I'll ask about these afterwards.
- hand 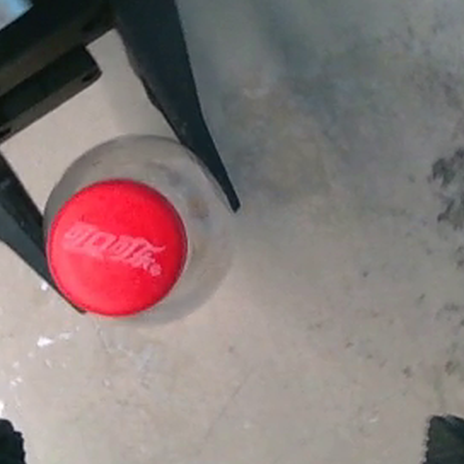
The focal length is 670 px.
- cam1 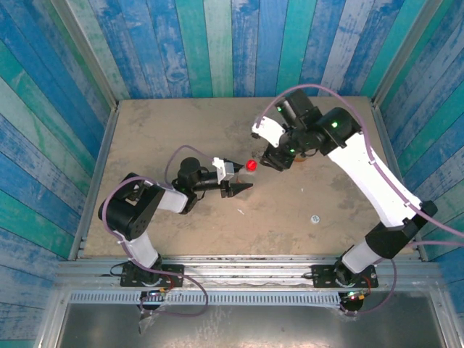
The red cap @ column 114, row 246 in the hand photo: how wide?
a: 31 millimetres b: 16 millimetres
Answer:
a: 31 millimetres
